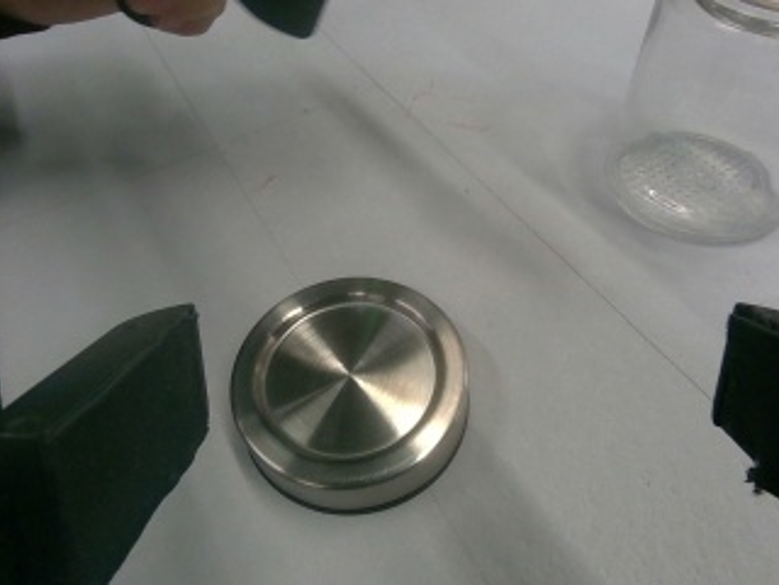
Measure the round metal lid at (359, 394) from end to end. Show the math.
True size ≈ 6.9 cm
Endpoints: (232, 394), (466, 394)
Size in pixels = 466 - 232 = 234 px
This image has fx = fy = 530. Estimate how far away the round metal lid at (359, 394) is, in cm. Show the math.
Depth = focal length · true size / size in pixels = 530 · 6.9 / 234 = 15.6 cm
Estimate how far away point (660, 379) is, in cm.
17.4
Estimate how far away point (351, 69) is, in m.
0.295
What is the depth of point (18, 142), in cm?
26.3
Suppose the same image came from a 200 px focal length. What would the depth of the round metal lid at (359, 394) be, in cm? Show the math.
Depth = focal length · true size / size in pixels = 200 · 6.9 / 234 = 5.9 cm
